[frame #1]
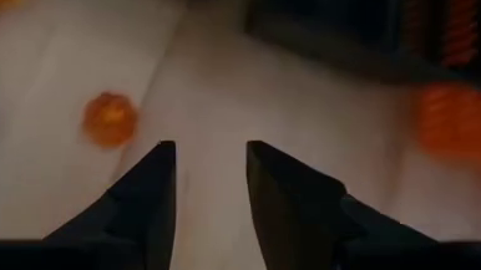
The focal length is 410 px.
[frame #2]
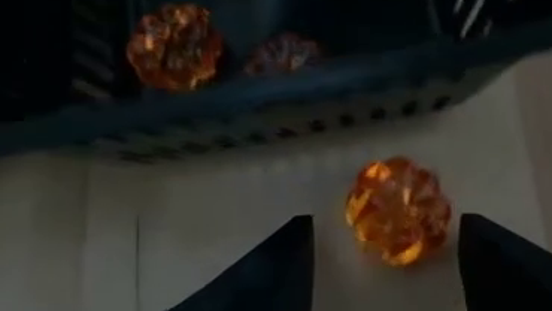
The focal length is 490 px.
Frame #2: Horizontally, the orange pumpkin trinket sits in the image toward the right.
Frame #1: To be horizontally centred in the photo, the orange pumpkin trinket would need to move right.
